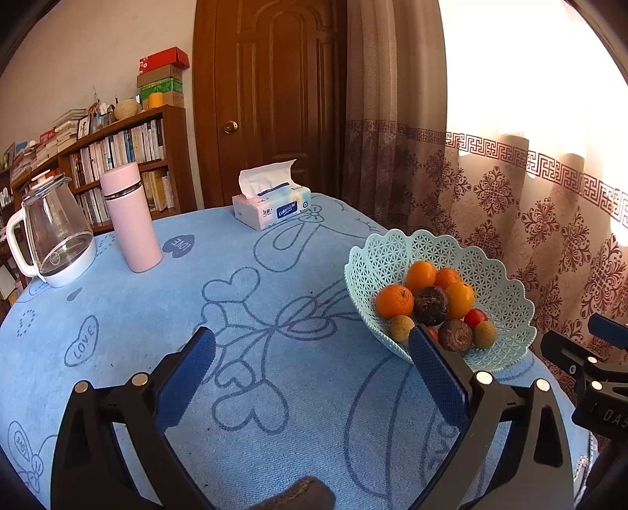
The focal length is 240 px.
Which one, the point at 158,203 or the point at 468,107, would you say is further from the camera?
the point at 158,203

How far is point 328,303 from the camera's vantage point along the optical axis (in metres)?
0.260

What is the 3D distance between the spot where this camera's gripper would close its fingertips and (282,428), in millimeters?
94

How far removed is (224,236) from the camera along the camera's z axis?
1.278ft

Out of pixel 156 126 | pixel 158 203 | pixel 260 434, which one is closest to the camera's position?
pixel 260 434

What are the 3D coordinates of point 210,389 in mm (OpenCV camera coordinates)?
(-84, 110, 169)

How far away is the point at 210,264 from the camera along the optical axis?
1.047 ft

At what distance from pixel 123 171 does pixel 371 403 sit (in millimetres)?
379

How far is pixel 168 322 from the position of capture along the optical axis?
0.746 feet

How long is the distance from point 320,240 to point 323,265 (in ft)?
0.207

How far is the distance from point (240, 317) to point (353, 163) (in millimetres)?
918

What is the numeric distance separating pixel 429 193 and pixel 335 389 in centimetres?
86.1

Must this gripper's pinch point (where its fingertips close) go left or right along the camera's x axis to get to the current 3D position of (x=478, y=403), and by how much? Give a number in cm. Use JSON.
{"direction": "right", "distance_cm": 5.2}

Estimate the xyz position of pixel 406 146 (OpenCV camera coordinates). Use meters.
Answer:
(0.369, -0.437, 0.818)

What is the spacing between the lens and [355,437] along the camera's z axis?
0.452ft

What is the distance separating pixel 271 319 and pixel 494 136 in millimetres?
684

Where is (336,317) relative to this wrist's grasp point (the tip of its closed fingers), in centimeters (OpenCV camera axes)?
(2.6, 2.6, 11.3)

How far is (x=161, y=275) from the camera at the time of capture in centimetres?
29.7

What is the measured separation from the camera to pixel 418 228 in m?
0.908

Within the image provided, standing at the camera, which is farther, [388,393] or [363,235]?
[363,235]

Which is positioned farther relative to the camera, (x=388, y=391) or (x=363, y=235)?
(x=363, y=235)

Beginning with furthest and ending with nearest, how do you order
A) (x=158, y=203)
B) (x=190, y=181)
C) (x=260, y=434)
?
(x=190, y=181)
(x=158, y=203)
(x=260, y=434)

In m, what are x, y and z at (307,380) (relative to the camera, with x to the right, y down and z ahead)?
(-0.003, 0.101, 0.182)

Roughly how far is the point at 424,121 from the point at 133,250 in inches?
36.39

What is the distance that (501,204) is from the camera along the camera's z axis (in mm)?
507

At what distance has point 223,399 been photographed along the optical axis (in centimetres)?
16.3

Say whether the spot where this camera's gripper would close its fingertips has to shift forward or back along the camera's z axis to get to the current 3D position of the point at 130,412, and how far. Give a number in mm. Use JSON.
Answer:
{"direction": "back", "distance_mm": 88}
